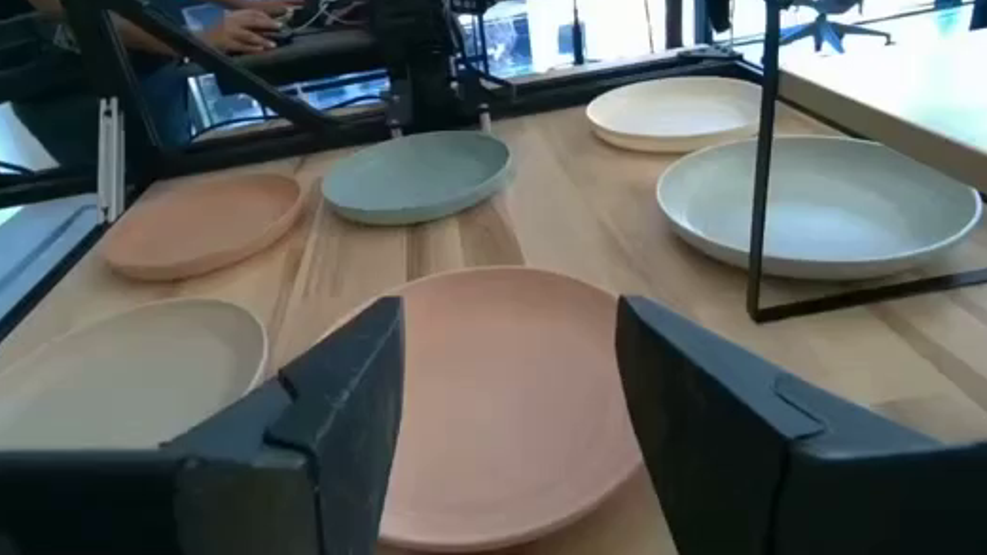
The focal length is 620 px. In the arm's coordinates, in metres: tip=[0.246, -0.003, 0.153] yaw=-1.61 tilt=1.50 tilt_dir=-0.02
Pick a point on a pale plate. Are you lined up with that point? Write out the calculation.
Pale plate: pixel (868, 213)
Where the gripper would land, going straight down: below the image
Offset right in the image ≈ 0.263 m
Offset up in the image ≈ 0.310 m
Image right, in the arm's axes = (cos(yaw), sin(yaw)) = (cos(-1.61), sin(-1.61)) = (-0.039, -0.999)
Image up, in the arm's axes = (-sin(yaw), cos(yaw)) = (0.999, -0.039)
Move = offset right × image right + offset up × image up = 0.263 × (-0.039, -0.999) + 0.310 × (0.999, -0.039) = (0.299, -0.275) m
Target = tip + move = (0.246, -0.003) + (0.299, -0.275) = (0.545, -0.278) m
Distance to move = √(0.299² + (-0.275)²) = 0.406 m
Lined up (within 0.02 m)? 0.406 ≥ 0.02, so no
